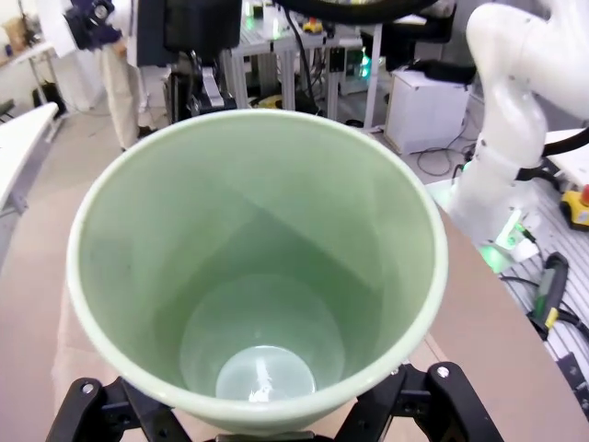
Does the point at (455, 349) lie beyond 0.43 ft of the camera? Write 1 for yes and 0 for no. 1
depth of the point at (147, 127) 7.6 ft
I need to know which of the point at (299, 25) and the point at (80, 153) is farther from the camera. The point at (80, 153)
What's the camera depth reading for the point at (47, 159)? 7.1 ft
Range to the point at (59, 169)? 6.7 ft
